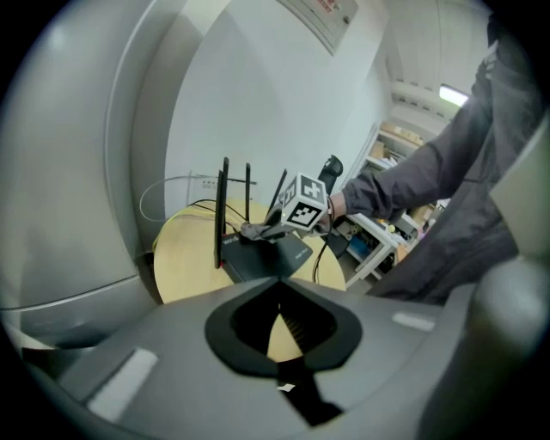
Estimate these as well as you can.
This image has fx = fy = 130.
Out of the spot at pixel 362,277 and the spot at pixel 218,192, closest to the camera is the spot at pixel 218,192.
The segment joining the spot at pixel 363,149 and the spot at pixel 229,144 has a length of 1.974 metres.
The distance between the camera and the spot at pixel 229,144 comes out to 0.445 metres.
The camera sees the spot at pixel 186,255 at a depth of 0.258 metres.
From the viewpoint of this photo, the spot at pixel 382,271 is 1.842 metres away.
